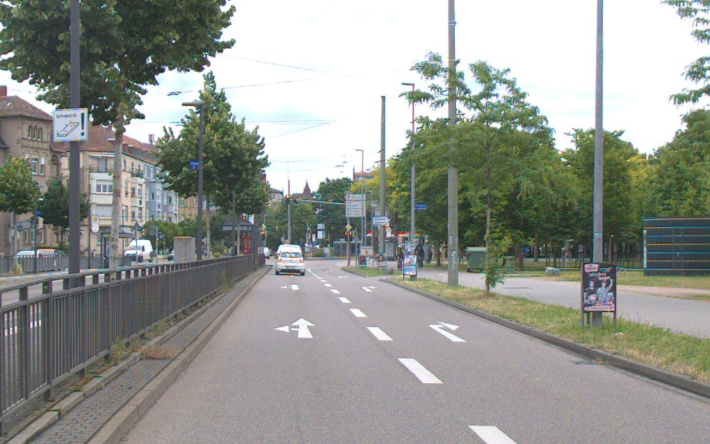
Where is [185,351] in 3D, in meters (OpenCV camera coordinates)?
(-2.19, 1.60, 13.32)

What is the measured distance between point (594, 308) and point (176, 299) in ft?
25.3

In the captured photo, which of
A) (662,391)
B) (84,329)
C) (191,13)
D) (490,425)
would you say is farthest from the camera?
(191,13)

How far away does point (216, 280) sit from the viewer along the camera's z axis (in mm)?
27839

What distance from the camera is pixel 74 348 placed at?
9208mm

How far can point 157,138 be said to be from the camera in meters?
33.4

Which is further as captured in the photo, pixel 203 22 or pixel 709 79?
pixel 709 79

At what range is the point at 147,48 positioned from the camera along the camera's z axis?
13.6 m

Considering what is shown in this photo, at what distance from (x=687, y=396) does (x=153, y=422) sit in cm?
596

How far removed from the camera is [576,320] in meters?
20.7

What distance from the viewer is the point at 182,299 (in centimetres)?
1873

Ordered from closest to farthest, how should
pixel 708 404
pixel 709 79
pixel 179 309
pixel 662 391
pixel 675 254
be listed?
pixel 708 404 < pixel 662 391 < pixel 179 309 < pixel 709 79 < pixel 675 254

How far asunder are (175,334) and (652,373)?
7077mm

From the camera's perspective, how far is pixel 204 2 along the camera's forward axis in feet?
45.1

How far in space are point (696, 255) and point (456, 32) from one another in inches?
638

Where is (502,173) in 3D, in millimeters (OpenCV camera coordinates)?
(4364, -1343, 30693)

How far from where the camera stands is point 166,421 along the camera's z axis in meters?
8.71

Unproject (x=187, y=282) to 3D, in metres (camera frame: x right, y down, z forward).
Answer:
(-3.20, 1.10, 19.73)

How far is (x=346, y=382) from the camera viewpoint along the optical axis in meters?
11.8

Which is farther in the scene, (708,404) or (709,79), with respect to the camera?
(709,79)

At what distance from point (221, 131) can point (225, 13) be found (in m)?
18.7

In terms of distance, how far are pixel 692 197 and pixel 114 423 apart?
218 ft

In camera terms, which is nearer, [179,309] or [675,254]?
[179,309]
